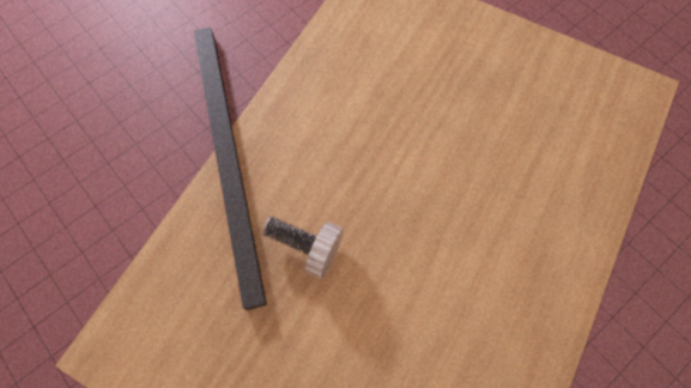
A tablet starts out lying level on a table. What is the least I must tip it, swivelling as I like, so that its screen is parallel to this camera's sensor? 22 deg
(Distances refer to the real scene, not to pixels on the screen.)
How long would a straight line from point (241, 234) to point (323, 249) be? 3 in
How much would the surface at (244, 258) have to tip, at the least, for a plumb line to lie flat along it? 90 deg
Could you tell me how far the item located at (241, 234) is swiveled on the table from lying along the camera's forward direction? 12 deg
